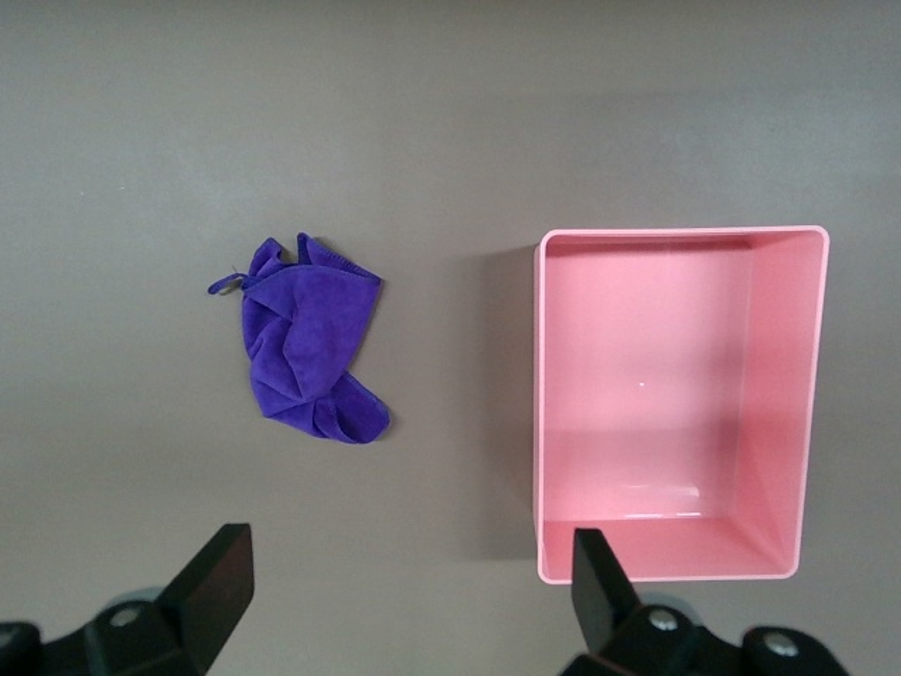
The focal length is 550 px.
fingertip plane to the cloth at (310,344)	0.369 m.
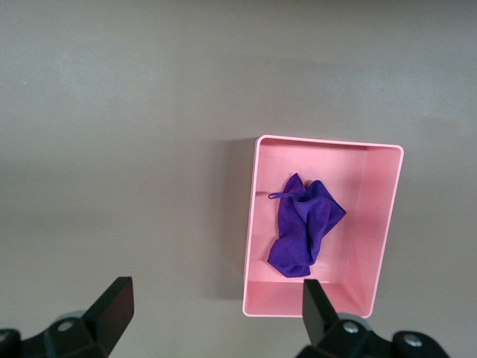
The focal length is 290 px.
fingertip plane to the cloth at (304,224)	0.375 m.
